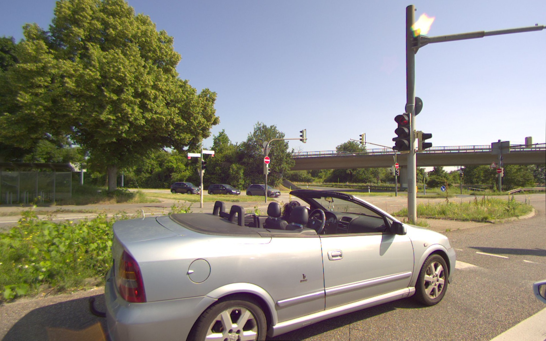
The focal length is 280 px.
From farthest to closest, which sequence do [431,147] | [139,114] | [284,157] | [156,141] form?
[431,147]
[284,157]
[156,141]
[139,114]

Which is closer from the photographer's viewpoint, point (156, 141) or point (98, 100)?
point (98, 100)

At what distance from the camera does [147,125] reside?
58.1 feet

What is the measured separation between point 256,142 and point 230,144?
17.8ft

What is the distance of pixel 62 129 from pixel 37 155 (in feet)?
44.4

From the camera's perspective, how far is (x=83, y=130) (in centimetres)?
2126

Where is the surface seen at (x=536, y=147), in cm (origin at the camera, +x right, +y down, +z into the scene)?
(4552, -419, 4877)

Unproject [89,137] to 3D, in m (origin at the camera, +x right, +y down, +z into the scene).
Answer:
(-12.61, -2.27, 18.97)

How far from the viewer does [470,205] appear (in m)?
10.7

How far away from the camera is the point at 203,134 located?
21.7m

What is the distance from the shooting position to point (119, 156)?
2141cm

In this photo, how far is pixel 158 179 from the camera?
55.3 meters

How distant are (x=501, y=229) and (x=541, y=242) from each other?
1.48 metres

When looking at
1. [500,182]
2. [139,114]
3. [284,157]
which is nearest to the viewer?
[139,114]

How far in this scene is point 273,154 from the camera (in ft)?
158

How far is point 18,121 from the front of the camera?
17.1 m

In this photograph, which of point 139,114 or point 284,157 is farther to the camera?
point 284,157

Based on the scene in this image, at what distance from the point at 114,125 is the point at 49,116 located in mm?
4080

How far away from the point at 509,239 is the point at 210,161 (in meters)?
46.5

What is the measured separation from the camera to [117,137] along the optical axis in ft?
68.7

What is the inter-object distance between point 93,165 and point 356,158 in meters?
44.6

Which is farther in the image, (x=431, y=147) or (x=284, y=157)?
(x=431, y=147)

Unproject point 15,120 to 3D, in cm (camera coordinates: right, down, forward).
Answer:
(-1594, -308, 1718)
